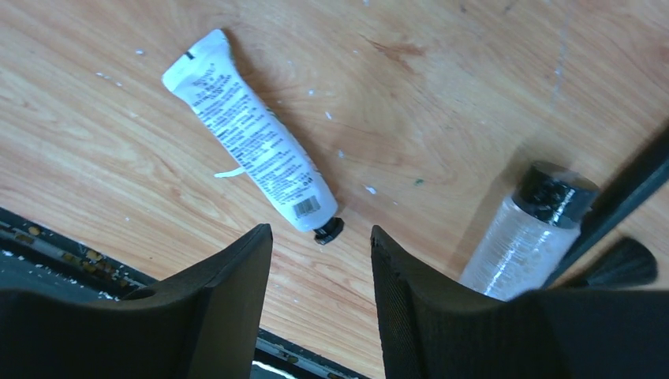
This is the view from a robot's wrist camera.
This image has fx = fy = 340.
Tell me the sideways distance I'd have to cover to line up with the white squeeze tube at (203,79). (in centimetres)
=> 5.2 centimetres to the left.
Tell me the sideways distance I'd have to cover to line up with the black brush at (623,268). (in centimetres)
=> 16.5 centimetres to the right.
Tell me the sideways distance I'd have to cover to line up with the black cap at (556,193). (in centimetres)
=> 10.4 centimetres to the right.
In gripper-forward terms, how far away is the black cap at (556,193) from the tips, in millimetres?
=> 11 millimetres.
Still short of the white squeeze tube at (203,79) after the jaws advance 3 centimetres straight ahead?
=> Yes.
